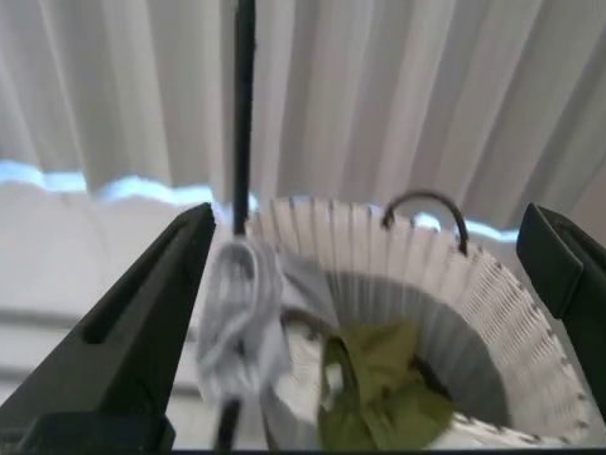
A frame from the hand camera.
I'd like the distance from the camera to the spot at pixel (97, 147).
1.33 m
Determine whether the spot at pixel (208, 171) is located at a distance greater than 0.7 m from the camera.
yes
Compute the norm of the vector from the spot at pixel (557, 46) to the spot at pixel (208, 171).
1.10 m
Find the depth of the spot at pixel (557, 46).
1.03 m
how far away is the spot at pixel (450, 182) from the camera in this shot
1.32 m
Determine whether the spot at pixel (67, 321) is positioned at a distance of less than 2 m from the camera.
yes
distance camera the spot at pixel (35, 204)
1.33 m
What distance separates the spot at pixel (527, 73) from the camera?
1.09 m
